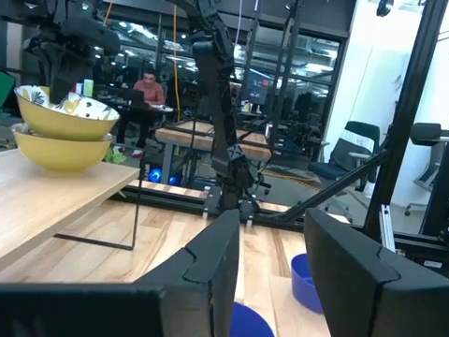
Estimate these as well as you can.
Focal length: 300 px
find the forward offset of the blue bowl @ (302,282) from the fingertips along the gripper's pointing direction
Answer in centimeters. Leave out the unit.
29.2

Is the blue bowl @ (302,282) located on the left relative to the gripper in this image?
No.

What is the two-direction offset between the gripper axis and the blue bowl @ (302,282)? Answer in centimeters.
right: 7.6, down: 27.1

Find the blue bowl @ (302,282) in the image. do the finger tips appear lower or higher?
Higher.

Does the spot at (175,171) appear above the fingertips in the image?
Yes.

